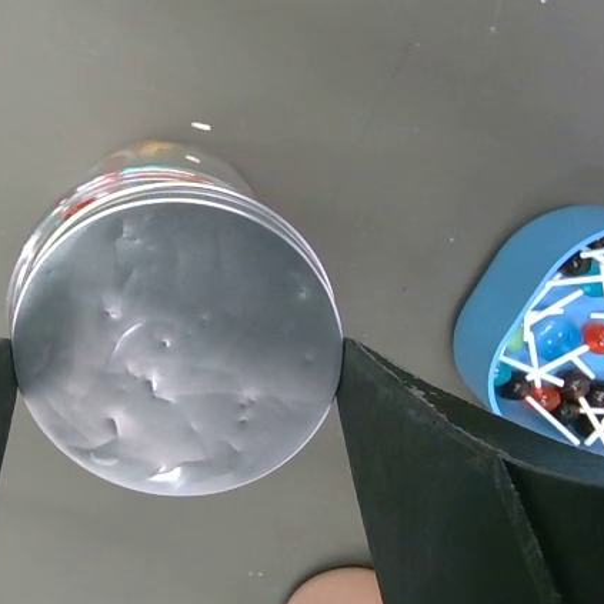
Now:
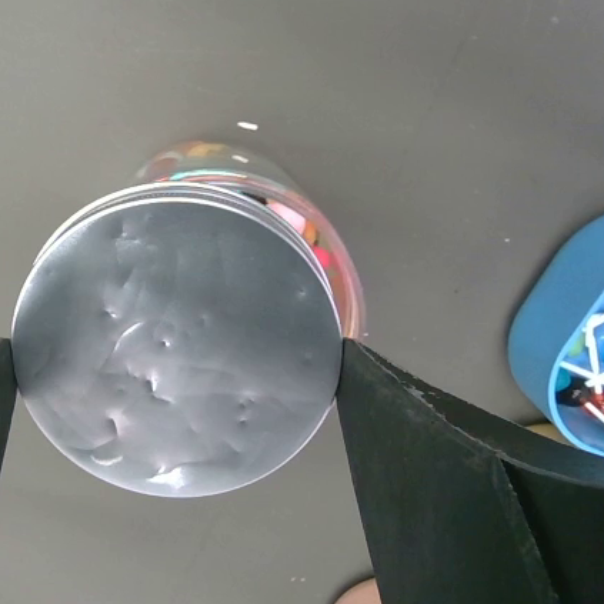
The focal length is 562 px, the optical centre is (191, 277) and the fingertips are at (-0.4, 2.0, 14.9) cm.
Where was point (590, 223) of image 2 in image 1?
[530, 222]
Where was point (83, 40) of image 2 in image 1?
[36, 40]
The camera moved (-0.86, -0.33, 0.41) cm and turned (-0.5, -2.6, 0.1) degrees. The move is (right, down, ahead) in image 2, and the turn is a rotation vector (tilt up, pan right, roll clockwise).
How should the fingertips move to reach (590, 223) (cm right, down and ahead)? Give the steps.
Same point in image 1: (530, 222)
Lens distortion: too large to triangulate
Depth by eye ≈ 23.1 cm
Right of the camera ≈ 16.7 cm
Down from the camera ≈ -2.3 cm
From the fingertips = (right, down, depth) − fingertips = (16.7, -2.3, 23.1) − (-0.4, 2.0, 14.9) = (17.1, -4.3, 8.2) cm
Between the fingers? no
